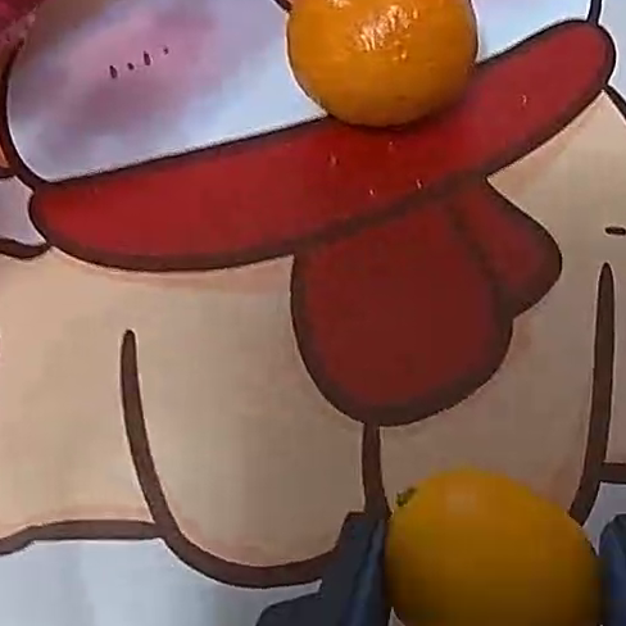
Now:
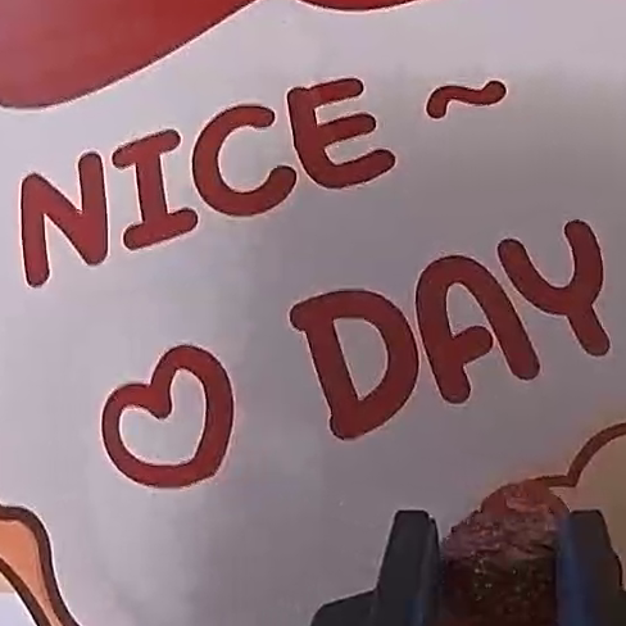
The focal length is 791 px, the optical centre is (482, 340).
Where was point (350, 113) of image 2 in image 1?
out of view
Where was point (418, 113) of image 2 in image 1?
out of view
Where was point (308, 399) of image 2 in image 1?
out of view
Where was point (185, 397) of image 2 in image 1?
out of view
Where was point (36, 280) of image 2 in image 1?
out of view
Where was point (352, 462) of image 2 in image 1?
out of view
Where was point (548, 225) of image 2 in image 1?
out of view
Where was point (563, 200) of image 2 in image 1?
out of view
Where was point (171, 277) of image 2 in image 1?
out of view
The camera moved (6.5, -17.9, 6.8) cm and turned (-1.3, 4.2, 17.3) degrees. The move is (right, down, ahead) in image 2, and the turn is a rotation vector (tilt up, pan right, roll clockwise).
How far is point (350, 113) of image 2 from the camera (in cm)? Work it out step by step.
Same point in image 1: out of view, so can't triangulate
Estimated depth: about 18.5 cm
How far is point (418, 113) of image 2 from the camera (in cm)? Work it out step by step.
Same point in image 1: out of view, so can't triangulate
Estimated depth: about 18.7 cm
